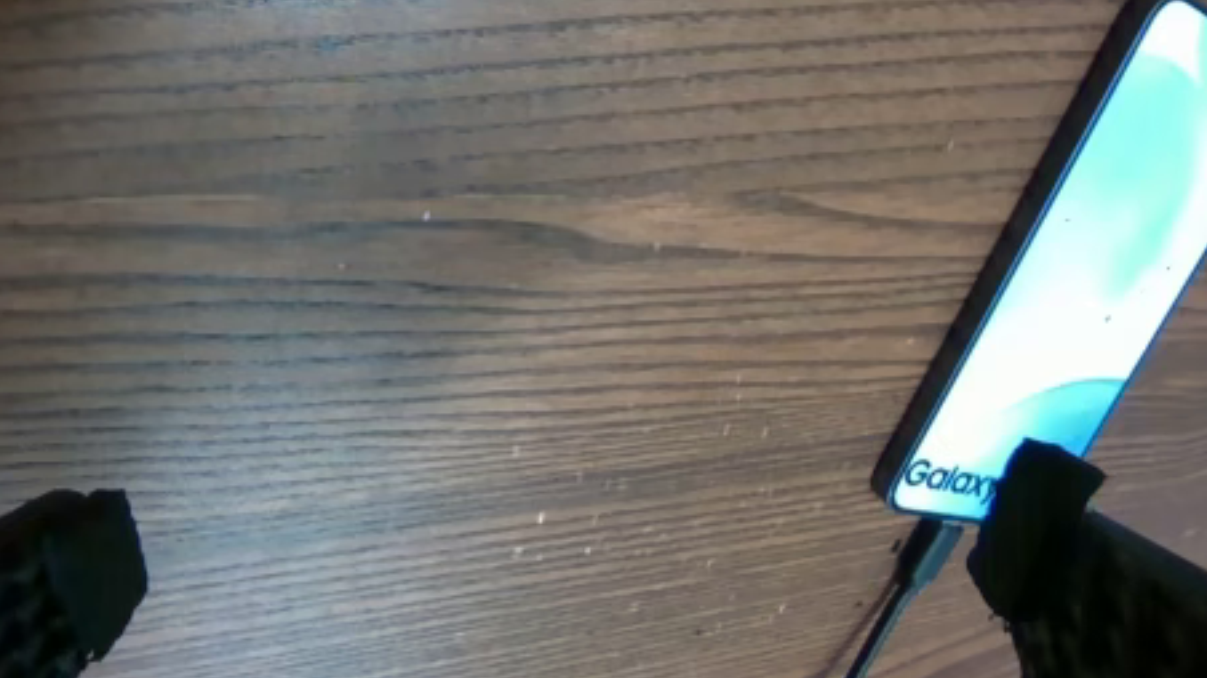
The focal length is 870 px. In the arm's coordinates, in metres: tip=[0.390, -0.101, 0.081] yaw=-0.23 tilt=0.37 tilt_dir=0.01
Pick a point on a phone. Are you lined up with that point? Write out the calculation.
Phone: at (1186, 94)
Where the gripper would land: (367, 251)
Gap right in the image ≈ 0.217 m
Gap up in the image ≈ 0.020 m
Image right, in the arm's axes = (cos(yaw), sin(yaw)) = (cos(-0.23), sin(-0.23)) = (0.974, -0.228)
Image up, in the arm's axes = (-sin(yaw), cos(yaw)) = (0.228, 0.974)
Move = gap right * image right + gap up * image up = 0.217 * (0.974, -0.228) + 0.020 * (0.228, 0.974) = (0.216, -0.030) m
Goal = tip + move = (0.390, -0.101) + (0.216, -0.030) = (0.606, -0.131) m
Length of the move = sqrt(0.216^2 + (-0.030)^2) = 0.218 m
Lined up (within 0.02 m)? 0.218 >= 0.02, so no
